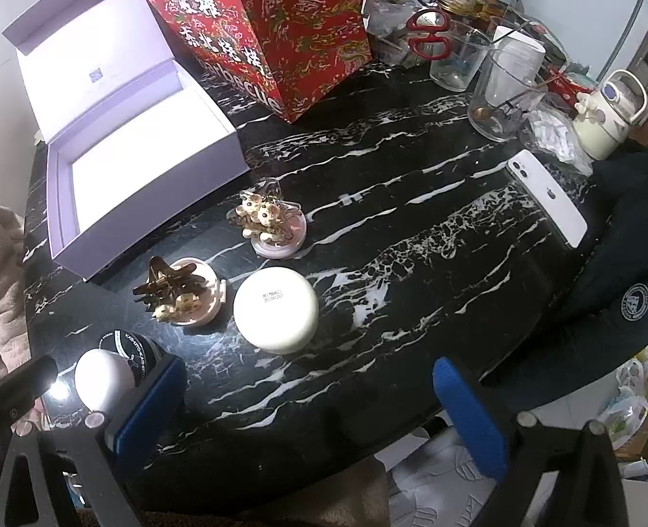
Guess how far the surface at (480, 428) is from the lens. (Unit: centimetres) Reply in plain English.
In camera coordinates, the surface at (480, 428) has a depth of 6.9 cm.
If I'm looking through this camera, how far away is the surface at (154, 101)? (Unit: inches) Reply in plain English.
In camera coordinates, the surface at (154, 101) has a depth of 13.2 in.
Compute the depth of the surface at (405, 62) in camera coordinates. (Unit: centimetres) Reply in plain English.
The estimated depth of the surface at (405, 62) from the camera is 36.3 cm.
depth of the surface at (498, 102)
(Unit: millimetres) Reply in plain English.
The distance from the camera to the surface at (498, 102) is 286 mm.
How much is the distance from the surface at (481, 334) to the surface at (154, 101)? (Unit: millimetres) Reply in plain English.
The 3D distance between the surface at (481, 334) and the surface at (154, 101) comes to 508 mm.
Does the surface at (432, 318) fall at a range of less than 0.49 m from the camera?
yes
